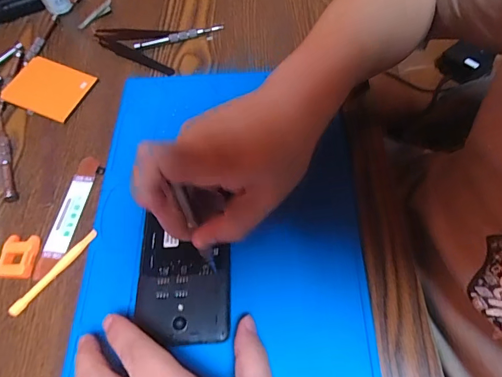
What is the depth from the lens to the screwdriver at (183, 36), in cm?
45.2
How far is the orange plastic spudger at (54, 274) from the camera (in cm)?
32.0
